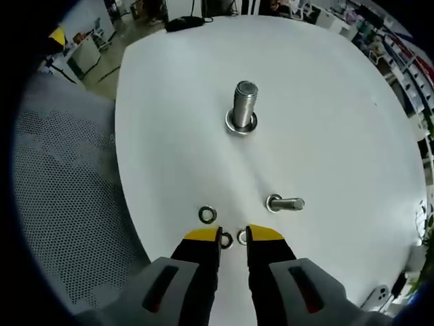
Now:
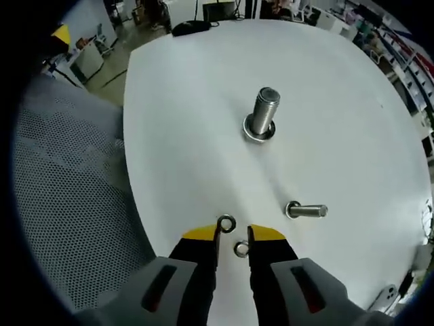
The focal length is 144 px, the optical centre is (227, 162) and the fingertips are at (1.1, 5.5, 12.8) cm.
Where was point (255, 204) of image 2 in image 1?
[236, 196]
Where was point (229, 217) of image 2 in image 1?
[210, 208]
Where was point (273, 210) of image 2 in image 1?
[255, 204]
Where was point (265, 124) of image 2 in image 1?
[246, 117]
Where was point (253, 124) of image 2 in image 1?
[235, 118]
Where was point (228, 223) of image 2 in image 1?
[209, 214]
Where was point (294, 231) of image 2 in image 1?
[277, 226]
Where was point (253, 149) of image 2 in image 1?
[236, 141]
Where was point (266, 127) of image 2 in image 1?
[247, 120]
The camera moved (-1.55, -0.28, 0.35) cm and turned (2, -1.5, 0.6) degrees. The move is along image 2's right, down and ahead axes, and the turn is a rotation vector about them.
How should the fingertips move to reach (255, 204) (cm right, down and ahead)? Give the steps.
Same point in image 1: (236, 196)
Lens distortion: small
Without the rotation = (236, 196) rotated by (-2, 1.5, -0.6) degrees = (240, 201)
Disparity in x = 240 - 255 = -15 px
Pixels from centre = 240 - 227 = 13 px
Depth = (focal length * move right - pixels from centre * move ahead) / disparity = (144 * (-1.55) - 13 * 0.35) / (-15) = (-223.2 - 4.55) / (-15) = -227.75 / (-15) = 15.2 cm
Right of the camera: about 3.0 cm
Down from the camera: about 4.6 cm
From the fingertips = (right, down, depth) - fingertips = (3.0, 4.6, 15.2) - (1.1, 5.5, 12.8) = (1.9, -0.9, 2.4) cm
Would closing now pinch that exact spot? no
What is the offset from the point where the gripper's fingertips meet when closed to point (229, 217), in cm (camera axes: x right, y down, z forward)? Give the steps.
Same point in image 1: (210, 208)
Lens distortion: too large to triangulate
Depth by eye: about 13.9 cm
Right of the camera: about 0.2 cm
Down from the camera: about 5.6 cm
From the fingertips = (right, down, depth) - fingertips = (0.2, 5.6, 13.9) - (1.1, 5.5, 12.8) = (-0.9, 0.1, 1.1) cm
Would closing now pinch that exact spot? maybe
